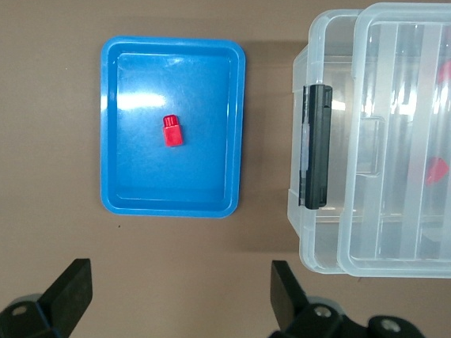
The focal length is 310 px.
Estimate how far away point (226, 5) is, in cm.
58.4
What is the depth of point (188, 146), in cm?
61.1
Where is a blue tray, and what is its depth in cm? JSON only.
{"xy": [154, 77], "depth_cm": 59.5}
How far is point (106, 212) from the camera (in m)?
0.625
